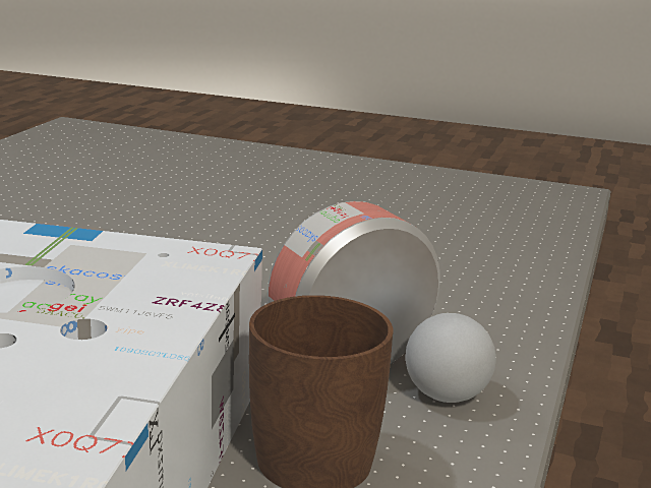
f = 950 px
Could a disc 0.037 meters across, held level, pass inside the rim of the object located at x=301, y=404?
Yes
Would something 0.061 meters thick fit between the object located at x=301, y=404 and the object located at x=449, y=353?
No
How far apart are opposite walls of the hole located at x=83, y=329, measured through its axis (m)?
0.018 meters
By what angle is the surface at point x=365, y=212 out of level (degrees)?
2°
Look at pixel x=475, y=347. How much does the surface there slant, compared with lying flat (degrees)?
51°
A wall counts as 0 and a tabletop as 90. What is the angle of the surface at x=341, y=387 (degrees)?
1°
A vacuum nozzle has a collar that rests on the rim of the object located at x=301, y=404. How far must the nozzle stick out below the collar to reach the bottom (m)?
0.057 meters
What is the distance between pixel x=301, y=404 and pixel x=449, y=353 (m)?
0.098 meters
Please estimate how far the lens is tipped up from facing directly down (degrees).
69°
